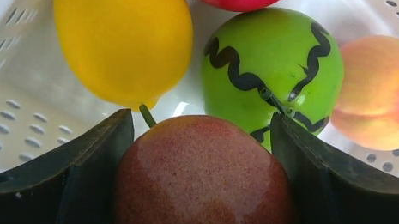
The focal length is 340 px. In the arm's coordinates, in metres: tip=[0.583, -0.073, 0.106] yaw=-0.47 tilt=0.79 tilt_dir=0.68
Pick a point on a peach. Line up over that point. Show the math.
Peach: pixel (389, 91)
Where the gripper would land: (200, 117)
Gap right in the image ≈ 0.131 m
Gap up in the image ≈ 0.000 m
Image right, in the arm's axes = (cos(yaw), sin(yaw)) = (cos(-0.47), sin(-0.47)) = (0.892, -0.453)
Image up, in the arm's axes = (-sin(yaw), cos(yaw)) = (0.453, 0.892)
Move = gap right × image right + gap up × image up = 0.131 × (0.892, -0.453) + 0.000 × (0.453, 0.892) = (0.117, -0.059) m
New position = tip + move = (0.583, -0.073) + (0.117, -0.059) = (0.700, -0.132) m
Length of the move = √(0.117² + (-0.059)²) = 0.131 m
Lined up to begin with (within 0.02 m)? 0.131 ≥ 0.02, so no
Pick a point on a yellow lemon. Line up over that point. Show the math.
Yellow lemon: pixel (121, 18)
Where the gripper would land: (200, 117)
Gap right in the image ≈ -0.032 m
Gap up in the image ≈ 0.042 m
Image right, in the arm's axes = (cos(yaw), sin(yaw)) = (cos(-0.47), sin(-0.47)) = (0.892, -0.453)
Image up, in the arm's axes = (-sin(yaw), cos(yaw)) = (0.453, 0.892)
Move = gap right × image right + gap up × image up = -0.032 × (0.892, -0.453) + 0.042 × (0.453, 0.892) = (-0.010, 0.052) m
New position = tip + move = (0.583, -0.073) + (-0.010, 0.052) = (0.573, -0.021) m
Length of the move = √((-0.010)² + 0.052²) = 0.053 m
Lined up to begin with (within 0.02 m)? 0.053 ≥ 0.02, so no
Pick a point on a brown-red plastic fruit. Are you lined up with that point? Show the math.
Brown-red plastic fruit: pixel (205, 202)
Where the gripper would land: (200, 117)
Gap right in the image ≈ -0.022 m
Gap up in the image ≈ -0.006 m
Image right, in the arm's axes = (cos(yaw), sin(yaw)) = (cos(-0.47), sin(-0.47)) = (0.892, -0.453)
Image up, in the arm's axes = (-sin(yaw), cos(yaw)) = (0.453, 0.892)
Move = gap right × image right + gap up × image up = -0.022 × (0.892, -0.453) + (-0.006) × (0.453, 0.892) = (-0.022, 0.005) m
New position = tip + move = (0.583, -0.073) + (-0.022, 0.005) = (0.561, -0.068) m
Length of the move = √((-0.022)² + 0.005²) = 0.023 m
Lined up (within 0.02 m)? 0.023 ≥ 0.02, so no
